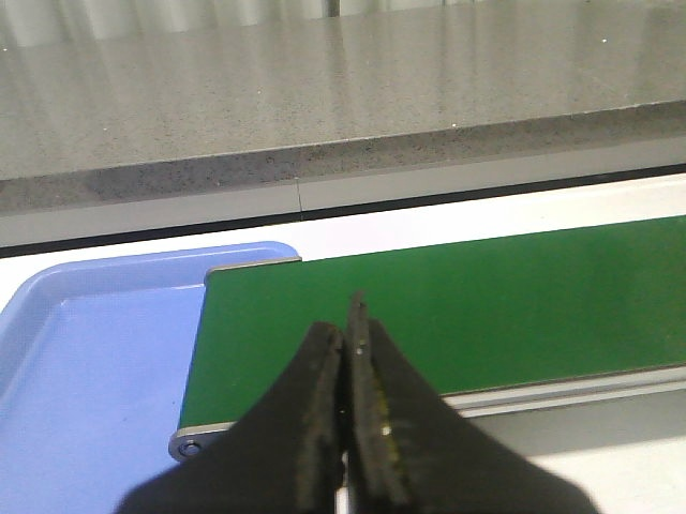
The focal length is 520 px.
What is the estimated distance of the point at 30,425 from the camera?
0.397 metres

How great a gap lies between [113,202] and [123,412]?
0.265m

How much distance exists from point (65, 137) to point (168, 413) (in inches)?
15.66

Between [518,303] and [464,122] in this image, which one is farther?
[464,122]

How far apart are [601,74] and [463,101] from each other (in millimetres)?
200

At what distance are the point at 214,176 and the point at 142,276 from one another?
133mm

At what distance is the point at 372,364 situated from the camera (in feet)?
0.288

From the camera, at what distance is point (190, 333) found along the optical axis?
1.534 ft

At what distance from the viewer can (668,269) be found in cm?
38.6

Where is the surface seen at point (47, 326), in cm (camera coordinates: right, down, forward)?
(-27.5, 8.6, 49.2)

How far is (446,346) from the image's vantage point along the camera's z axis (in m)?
0.342

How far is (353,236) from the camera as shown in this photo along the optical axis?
0.582m

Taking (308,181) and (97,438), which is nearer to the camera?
(97,438)

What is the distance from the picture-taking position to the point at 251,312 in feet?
1.271

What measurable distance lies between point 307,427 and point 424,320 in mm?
300

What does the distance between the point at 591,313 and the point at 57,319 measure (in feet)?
1.509

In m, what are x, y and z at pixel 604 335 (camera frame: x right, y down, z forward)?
(0.166, 0.065, 0.338)

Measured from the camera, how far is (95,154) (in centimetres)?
58.5

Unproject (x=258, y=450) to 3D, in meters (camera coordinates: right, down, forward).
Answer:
(-0.011, 0.027, 0.066)

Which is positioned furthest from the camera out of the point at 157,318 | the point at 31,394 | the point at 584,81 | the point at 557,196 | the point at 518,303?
the point at 584,81

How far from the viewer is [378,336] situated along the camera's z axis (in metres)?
0.099

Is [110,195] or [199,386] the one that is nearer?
[199,386]

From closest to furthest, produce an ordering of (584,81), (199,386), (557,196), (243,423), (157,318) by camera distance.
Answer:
(243,423) < (199,386) < (157,318) < (557,196) < (584,81)
